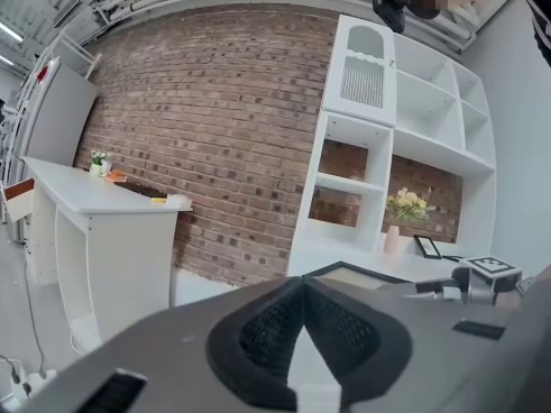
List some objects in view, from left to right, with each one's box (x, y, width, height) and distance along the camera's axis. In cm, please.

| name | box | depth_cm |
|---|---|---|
| white desk | [287, 238, 172, 44] | 52.0 |
| white shelf cabinet | [292, 16, 204, 245] | 59.0 |
| small potted plant | [384, 187, 42, 66] | 67.9 |
| pink vase | [384, 224, 16, 30] | 67.5 |

